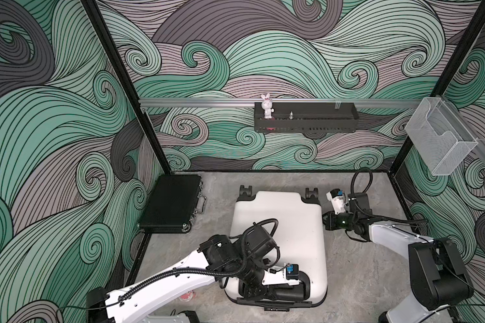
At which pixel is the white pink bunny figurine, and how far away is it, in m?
(266, 103), 0.902 m
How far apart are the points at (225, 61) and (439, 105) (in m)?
0.819
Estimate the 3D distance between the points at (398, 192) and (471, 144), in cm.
49.0
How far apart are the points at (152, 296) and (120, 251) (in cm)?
59.1
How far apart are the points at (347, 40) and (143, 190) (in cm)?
100.6
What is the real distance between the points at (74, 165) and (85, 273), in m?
0.329
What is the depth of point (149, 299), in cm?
41.5
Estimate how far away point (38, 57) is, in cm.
57.6
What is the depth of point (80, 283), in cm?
70.5
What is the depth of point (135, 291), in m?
0.421
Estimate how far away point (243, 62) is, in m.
0.870
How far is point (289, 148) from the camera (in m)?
1.175
